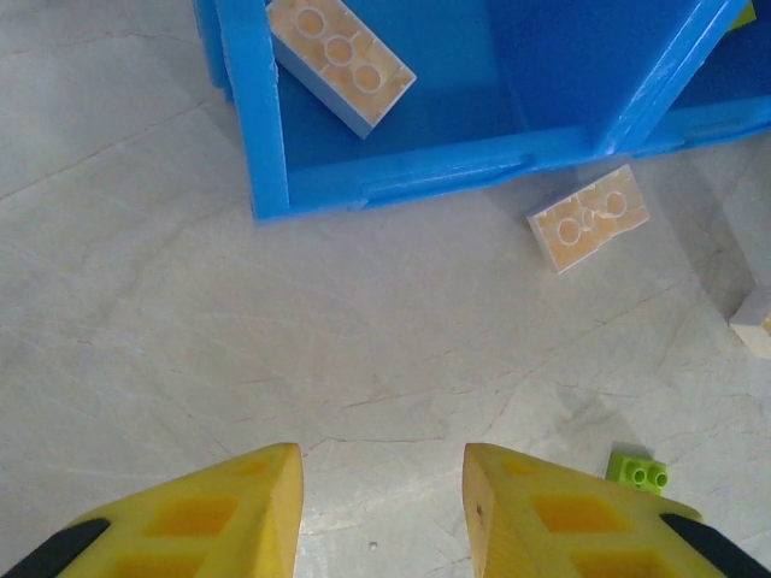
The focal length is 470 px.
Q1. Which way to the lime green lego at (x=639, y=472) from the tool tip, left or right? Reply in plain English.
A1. I'd say right.

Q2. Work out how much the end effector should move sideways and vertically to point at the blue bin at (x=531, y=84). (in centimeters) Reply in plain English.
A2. That's 7.3 centimeters to the right and 6.2 centimeters up.

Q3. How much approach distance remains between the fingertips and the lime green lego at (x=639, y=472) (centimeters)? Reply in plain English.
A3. It's 12.4 centimeters.

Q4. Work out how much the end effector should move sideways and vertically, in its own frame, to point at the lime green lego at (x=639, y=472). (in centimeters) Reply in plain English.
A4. To line the gripper up with the lime green lego at (x=639, y=472) in its own frame, it should move 14.7 centimeters to the right and 13.6 centimeters down.

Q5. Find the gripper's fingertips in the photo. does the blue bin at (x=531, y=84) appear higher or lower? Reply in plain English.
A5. The blue bin at (x=531, y=84) is higher in the photo.

